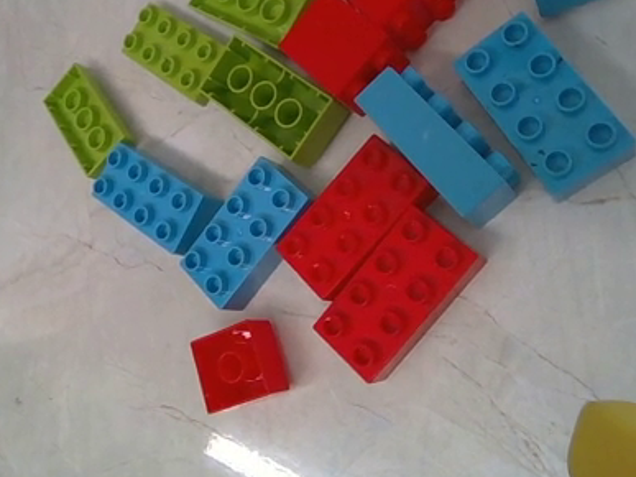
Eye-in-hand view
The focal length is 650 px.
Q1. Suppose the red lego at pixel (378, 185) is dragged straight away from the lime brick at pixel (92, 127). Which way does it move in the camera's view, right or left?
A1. right

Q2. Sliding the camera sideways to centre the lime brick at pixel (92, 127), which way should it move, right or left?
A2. left

